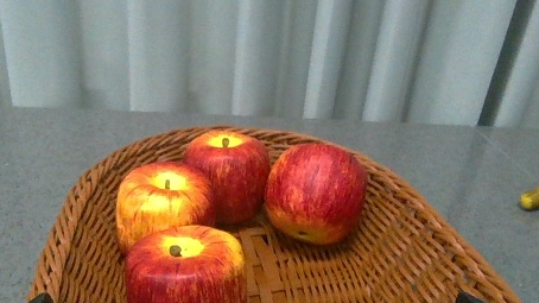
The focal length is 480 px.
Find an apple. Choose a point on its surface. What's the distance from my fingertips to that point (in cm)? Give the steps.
Where the fingertips would meet: at (245, 301), depth ≈ 10.2 cm
Apple: at (184, 271), depth ≈ 23.6 cm
Ahead = object depth - fingertip depth = 23.6 - 10.2 = 13.4 cm
Right of the fingertips ≈ -1.8 cm
Down from the fingertips ≈ 1.4 cm
Distance = √(ahead² + right² + down²) = √(13.4² + (-1.8)² + 1.4²) = 13.6 cm
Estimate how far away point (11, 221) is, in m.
0.402
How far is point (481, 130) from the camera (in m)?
0.637
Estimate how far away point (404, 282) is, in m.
0.298
